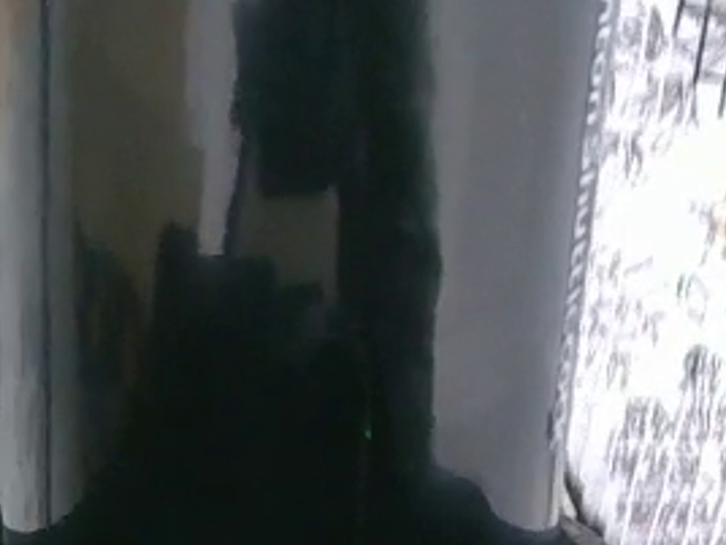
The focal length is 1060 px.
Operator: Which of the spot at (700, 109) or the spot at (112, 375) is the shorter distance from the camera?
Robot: the spot at (112, 375)
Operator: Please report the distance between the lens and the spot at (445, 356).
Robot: 9.7 centimeters
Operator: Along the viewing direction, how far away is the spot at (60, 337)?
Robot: 9.8 centimeters
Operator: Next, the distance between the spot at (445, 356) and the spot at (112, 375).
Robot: 3.0 centimeters
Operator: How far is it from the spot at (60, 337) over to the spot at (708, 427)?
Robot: 15.5 centimeters
